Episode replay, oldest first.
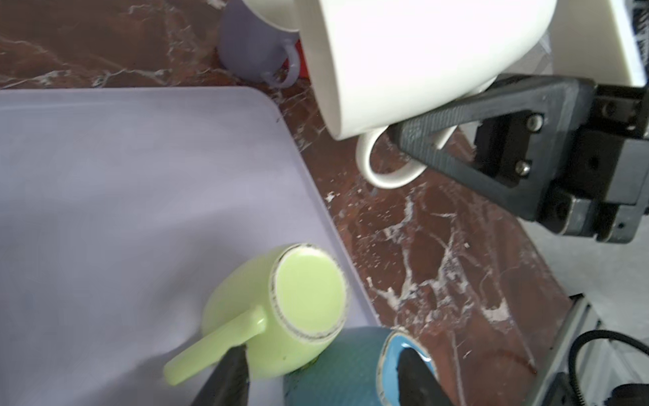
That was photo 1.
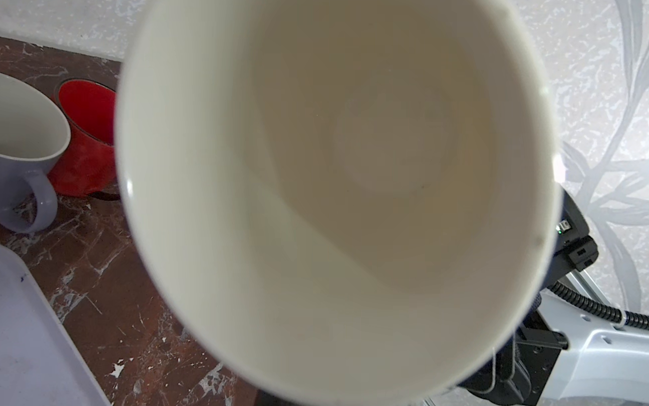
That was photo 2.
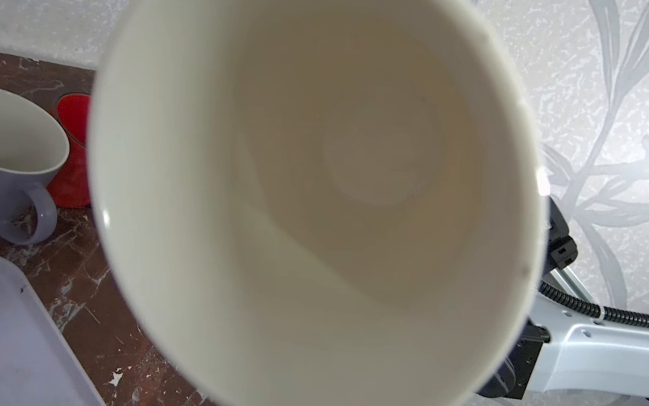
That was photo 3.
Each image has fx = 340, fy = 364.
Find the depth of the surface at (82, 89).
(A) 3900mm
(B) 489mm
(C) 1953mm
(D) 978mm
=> B
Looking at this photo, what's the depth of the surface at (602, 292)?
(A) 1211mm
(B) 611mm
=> B
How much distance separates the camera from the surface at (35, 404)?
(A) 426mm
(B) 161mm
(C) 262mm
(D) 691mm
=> C
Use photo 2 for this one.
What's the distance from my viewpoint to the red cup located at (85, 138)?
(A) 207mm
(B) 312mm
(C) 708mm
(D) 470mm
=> B
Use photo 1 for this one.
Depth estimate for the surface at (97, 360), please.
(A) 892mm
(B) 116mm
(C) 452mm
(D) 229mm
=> D
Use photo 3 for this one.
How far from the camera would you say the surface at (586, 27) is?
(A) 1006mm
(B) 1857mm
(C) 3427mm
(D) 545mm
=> D
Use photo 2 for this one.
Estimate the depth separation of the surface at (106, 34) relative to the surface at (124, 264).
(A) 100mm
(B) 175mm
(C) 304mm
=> B
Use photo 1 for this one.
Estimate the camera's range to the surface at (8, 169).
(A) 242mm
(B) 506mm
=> A
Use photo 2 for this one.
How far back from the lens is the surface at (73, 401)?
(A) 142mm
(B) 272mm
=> B
